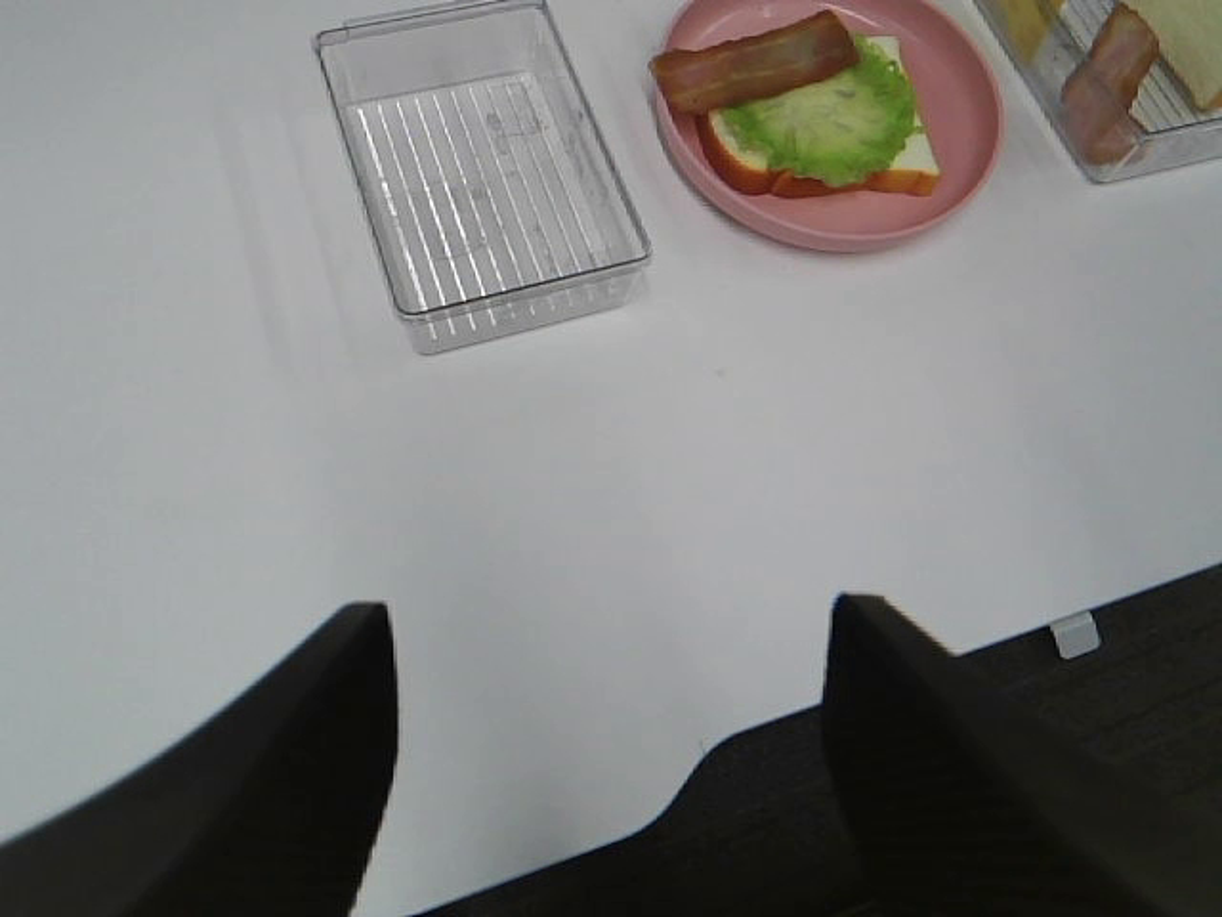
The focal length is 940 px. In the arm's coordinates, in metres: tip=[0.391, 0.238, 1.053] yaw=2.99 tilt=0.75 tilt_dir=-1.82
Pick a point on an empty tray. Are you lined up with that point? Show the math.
Empty tray: pixel (621, 230)
Going straight down, the gripper lands at: (522, 758)
Gap right in the picture ~ 0.041 m
Gap up in the picture ~ 0.265 m
Picture right, in the arm's axes = (cos(yaw), sin(yaw)) = (cos(2.99), sin(2.99)) = (-0.989, 0.151)
Picture up, in the arm's axes = (-sin(yaw), cos(yaw)) = (-0.151, -0.989)
Move = gap right * picture right + gap up * picture up = 0.041 * (-0.989, 0.151) + 0.265 * (-0.151, -0.989) = (-0.081, -0.256) m
Target = tip + move = (0.391, 0.238) + (-0.081, -0.256) = (0.310, -0.018) m
Length of the move = sqrt((-0.081)**2 + (-0.256)**2) = 0.269 m
Lined up (within 0.02 m)? 0.269 >= 0.02, so no
